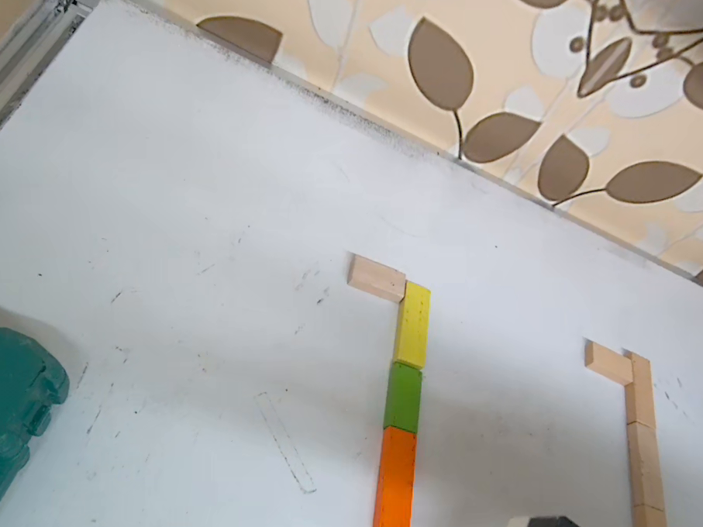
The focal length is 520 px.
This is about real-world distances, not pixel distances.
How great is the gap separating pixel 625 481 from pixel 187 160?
1.836 ft

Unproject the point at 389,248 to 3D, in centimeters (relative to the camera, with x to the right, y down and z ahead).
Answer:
(4.2, -1.3, 57.9)

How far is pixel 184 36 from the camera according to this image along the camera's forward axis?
628 millimetres

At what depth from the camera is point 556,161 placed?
70.1 centimetres

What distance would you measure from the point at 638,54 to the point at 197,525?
2.077 feet

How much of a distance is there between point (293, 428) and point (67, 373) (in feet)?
0.58

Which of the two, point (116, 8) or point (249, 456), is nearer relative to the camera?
point (249, 456)

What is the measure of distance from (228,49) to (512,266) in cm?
42.8

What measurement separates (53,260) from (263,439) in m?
0.22

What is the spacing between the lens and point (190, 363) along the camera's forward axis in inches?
16.91

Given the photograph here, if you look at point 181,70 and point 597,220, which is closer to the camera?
point 181,70

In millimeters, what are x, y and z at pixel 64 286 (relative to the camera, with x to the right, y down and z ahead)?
(-233, 19, 427)

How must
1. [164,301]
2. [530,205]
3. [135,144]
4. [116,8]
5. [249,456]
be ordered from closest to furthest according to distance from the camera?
1. [249,456]
2. [164,301]
3. [135,144]
4. [116,8]
5. [530,205]

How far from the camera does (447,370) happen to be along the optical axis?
52.2 cm

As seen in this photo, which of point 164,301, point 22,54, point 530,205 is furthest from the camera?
point 530,205

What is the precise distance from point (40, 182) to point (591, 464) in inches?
23.29

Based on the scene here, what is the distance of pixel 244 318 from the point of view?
470 mm

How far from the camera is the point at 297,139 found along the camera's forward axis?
0.61 metres

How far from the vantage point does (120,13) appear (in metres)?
0.61

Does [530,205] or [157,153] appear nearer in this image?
[157,153]

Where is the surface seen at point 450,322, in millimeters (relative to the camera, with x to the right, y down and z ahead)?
(107, 62, 555)

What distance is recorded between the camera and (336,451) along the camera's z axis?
1.426 feet

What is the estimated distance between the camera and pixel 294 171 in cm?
58.7
